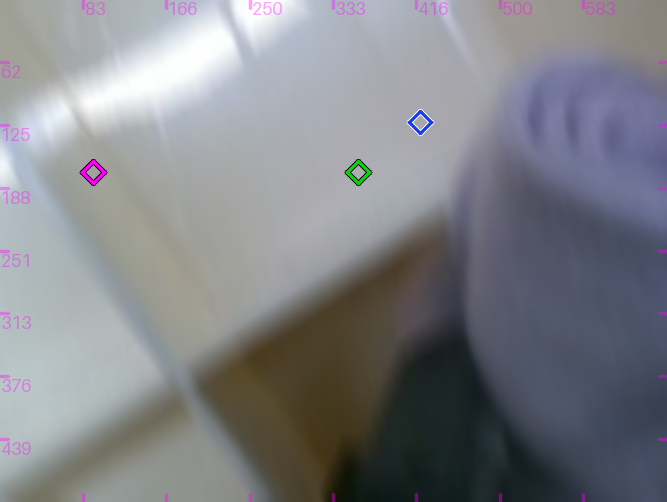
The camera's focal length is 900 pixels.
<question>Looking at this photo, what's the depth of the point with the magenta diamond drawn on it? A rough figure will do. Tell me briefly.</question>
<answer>The camera is 13 cm from the point with the magenta diamond drawn on it.</answer>
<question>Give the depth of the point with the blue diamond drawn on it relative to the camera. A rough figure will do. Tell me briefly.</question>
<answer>It's about 13 cm away.</answer>
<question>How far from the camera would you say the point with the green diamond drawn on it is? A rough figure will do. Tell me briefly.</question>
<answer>Estimated at 13 cm.</answer>
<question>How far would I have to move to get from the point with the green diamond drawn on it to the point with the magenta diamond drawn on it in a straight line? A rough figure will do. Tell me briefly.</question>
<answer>Around 3 cm, point to point.</answer>
